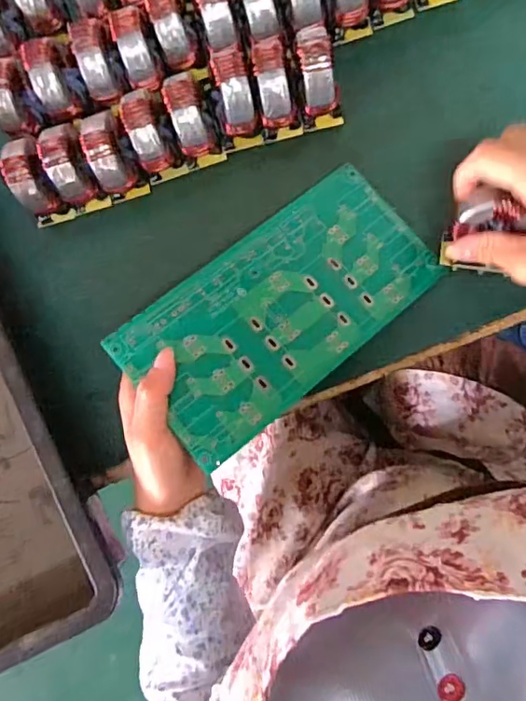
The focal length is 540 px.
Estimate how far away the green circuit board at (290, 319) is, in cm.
38.4
